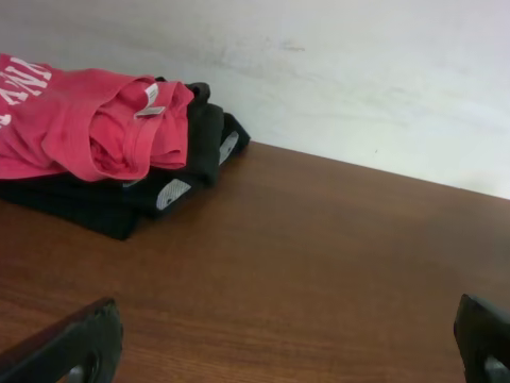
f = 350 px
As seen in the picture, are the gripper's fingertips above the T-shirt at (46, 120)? no
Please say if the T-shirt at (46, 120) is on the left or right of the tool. left
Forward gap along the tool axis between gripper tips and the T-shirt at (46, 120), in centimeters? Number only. 24.5
